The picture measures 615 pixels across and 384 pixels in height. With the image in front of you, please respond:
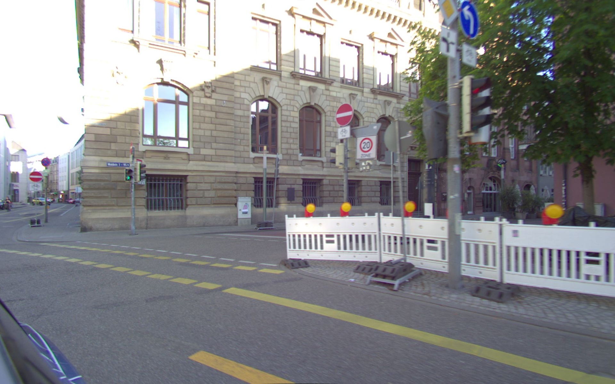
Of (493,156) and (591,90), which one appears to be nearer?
(591,90)

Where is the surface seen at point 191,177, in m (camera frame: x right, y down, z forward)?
(-5.92, -0.72, 17.05)

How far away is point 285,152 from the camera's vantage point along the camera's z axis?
65.7 feet

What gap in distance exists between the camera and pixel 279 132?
20.1 metres

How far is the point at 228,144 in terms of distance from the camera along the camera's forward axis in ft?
59.3

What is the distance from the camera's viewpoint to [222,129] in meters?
18.0

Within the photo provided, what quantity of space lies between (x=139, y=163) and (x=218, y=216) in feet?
16.1

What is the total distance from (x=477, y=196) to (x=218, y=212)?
23.5 metres

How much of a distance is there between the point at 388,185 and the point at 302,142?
7.43 m

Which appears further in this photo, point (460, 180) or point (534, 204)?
point (534, 204)

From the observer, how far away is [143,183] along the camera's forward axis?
15983 mm

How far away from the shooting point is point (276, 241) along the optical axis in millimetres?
11285

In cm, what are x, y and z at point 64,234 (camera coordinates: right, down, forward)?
(-1018, 180, 1367)

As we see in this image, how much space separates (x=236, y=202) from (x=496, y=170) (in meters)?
25.6

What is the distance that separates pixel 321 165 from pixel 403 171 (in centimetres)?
1539

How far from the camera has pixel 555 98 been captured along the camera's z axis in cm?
714

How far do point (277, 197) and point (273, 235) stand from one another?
20.6 feet

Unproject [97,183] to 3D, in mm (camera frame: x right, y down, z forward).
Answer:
(-9639, -358, 15023)

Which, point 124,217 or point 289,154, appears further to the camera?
point 289,154

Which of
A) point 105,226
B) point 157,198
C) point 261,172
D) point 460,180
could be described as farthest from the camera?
point 261,172

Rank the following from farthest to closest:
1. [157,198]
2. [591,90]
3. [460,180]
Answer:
[157,198]
[591,90]
[460,180]

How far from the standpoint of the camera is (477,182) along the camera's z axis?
95.9 feet

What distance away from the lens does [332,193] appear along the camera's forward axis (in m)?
21.5
